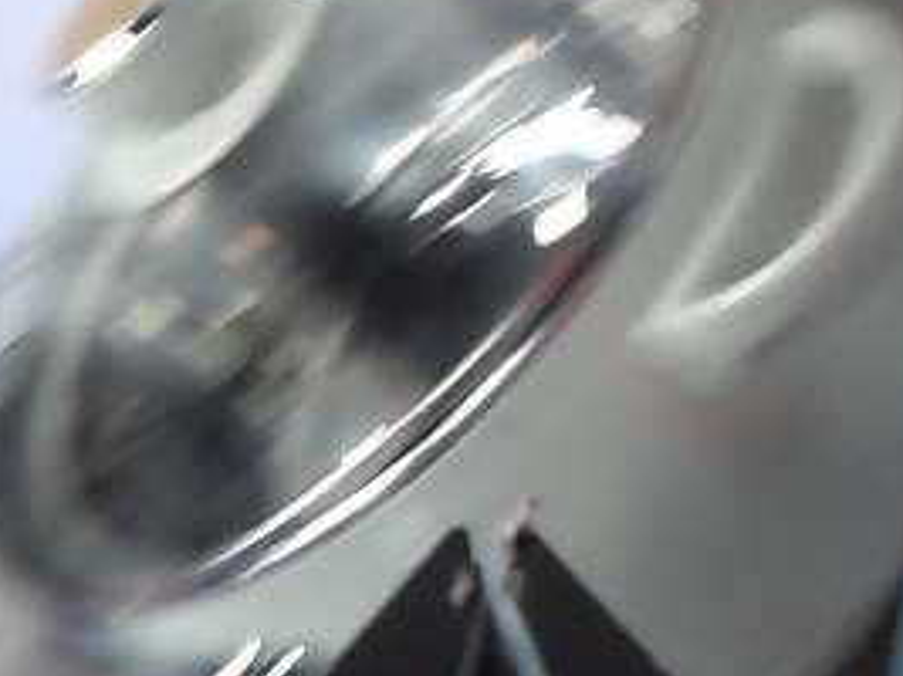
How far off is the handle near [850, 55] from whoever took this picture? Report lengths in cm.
28.0
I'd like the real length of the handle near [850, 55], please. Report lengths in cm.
7.4
